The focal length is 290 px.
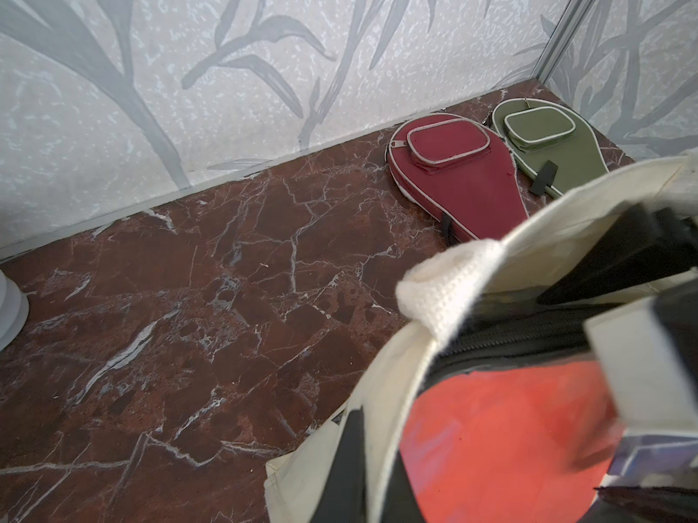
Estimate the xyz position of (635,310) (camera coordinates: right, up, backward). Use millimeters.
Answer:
(74, -12, -70)

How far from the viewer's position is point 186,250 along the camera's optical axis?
0.41 m

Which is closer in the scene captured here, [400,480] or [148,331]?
[400,480]

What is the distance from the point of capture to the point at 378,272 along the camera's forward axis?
1.342 feet

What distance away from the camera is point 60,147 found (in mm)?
373

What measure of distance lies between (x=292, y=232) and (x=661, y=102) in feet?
2.39

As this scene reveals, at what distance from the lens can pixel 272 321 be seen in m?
0.37

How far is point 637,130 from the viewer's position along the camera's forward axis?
0.57 meters

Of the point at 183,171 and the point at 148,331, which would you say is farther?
the point at 183,171

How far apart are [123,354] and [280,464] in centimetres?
21.5

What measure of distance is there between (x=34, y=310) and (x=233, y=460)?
29.4cm

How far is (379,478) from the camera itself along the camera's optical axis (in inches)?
2.58

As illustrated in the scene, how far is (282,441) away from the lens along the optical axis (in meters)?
0.31

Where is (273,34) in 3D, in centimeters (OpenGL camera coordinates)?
(-9.6, 27.5, -38.5)

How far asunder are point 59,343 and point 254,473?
0.26m

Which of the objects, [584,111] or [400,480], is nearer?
[400,480]

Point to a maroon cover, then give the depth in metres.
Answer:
[449,181], 0.447 metres

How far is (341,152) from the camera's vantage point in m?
0.51
